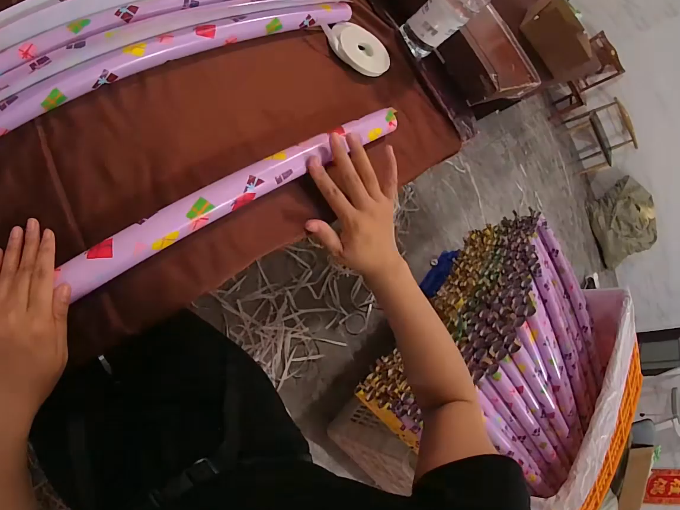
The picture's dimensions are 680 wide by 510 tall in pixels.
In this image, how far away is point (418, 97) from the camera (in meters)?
0.497

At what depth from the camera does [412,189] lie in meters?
1.534

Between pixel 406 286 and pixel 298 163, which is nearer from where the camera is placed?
pixel 298 163

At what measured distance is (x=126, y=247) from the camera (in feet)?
0.814

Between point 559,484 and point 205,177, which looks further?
point 559,484

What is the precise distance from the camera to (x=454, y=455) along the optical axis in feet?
0.867

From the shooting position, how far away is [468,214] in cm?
172.1

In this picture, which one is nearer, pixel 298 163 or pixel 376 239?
pixel 298 163

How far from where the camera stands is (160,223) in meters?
0.266

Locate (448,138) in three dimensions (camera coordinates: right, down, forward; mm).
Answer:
(168, -172, 514)

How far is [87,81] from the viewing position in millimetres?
245

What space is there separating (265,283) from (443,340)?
80.8 cm

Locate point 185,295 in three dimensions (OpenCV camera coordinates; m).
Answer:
(-0.134, 0.036, 0.296)

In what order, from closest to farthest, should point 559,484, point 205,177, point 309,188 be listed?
point 205,177
point 309,188
point 559,484

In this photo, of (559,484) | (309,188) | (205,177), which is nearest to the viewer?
(205,177)

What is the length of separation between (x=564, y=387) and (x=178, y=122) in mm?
908

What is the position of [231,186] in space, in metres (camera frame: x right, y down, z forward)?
(-0.093, -0.060, 0.303)

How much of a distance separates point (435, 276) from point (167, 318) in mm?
1319

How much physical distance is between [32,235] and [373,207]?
324mm

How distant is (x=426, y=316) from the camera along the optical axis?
1.331ft

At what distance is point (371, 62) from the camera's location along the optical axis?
17.46 inches

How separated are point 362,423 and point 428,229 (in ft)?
2.809

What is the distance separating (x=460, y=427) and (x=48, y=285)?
37.8 cm
